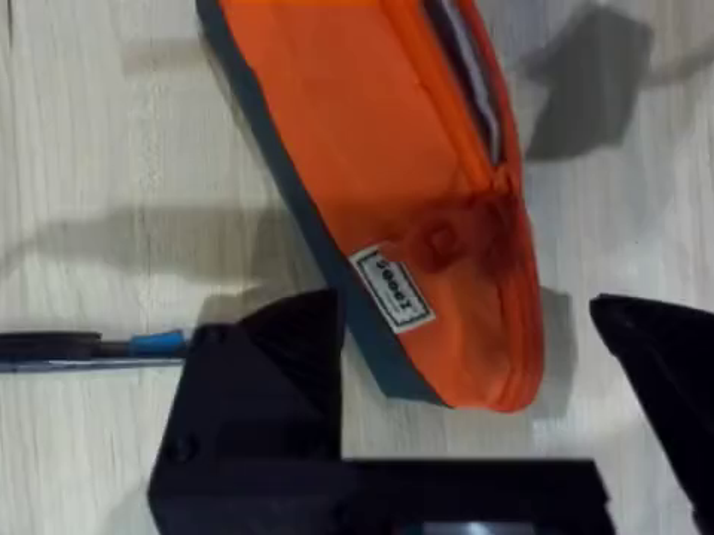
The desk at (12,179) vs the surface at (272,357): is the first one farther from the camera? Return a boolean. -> true
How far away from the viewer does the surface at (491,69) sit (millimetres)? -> Looks like 175 millimetres.
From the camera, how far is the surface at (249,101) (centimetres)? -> Looks like 24.5 centimetres.
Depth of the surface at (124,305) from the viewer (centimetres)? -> Estimated at 23.7 centimetres.
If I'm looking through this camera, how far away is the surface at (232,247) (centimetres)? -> Approximately 24.6 centimetres.
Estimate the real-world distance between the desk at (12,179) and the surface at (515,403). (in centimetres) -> Estimated: 22.7 centimetres.
